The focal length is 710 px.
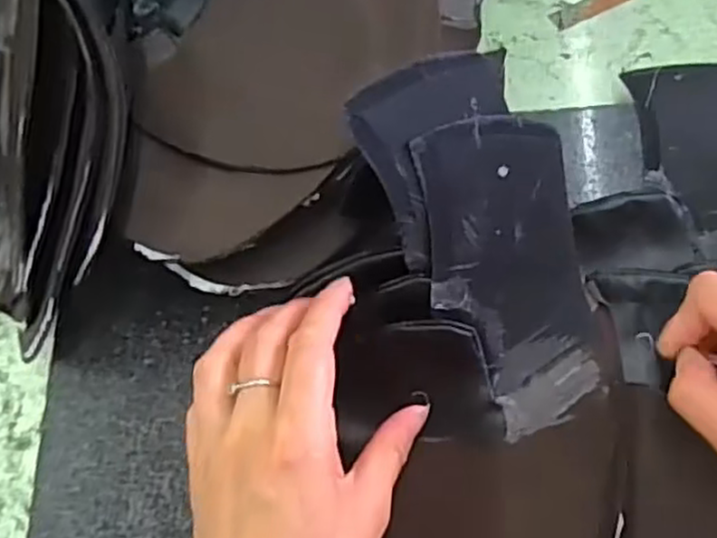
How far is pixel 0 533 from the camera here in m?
0.443

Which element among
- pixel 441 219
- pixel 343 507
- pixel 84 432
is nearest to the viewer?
pixel 343 507

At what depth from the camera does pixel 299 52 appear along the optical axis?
360mm

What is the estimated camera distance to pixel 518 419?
0.338 metres

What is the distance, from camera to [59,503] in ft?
1.334

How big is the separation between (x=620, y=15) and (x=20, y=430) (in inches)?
17.06

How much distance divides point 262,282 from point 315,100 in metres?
0.090

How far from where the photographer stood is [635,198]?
0.356 m

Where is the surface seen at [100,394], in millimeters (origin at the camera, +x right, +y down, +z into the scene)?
(-127, 63, 417)

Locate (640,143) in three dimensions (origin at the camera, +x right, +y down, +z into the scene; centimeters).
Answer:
(16.1, -7.1, 37.9)

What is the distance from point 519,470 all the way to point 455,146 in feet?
0.505

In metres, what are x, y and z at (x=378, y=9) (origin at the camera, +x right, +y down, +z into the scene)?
(0.011, -0.127, 0.345)

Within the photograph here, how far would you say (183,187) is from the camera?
365 mm

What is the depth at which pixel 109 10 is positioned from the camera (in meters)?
0.421

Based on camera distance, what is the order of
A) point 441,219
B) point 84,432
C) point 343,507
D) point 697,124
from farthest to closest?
point 84,432
point 697,124
point 441,219
point 343,507

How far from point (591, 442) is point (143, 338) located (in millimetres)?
243

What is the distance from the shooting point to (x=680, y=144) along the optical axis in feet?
1.206

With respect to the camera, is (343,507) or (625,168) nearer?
(343,507)

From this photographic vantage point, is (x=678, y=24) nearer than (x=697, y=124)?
No

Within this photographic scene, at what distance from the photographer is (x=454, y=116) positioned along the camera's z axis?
0.315m

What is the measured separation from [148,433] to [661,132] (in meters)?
0.317

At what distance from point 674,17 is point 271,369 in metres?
0.334

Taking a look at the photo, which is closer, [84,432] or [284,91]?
[284,91]
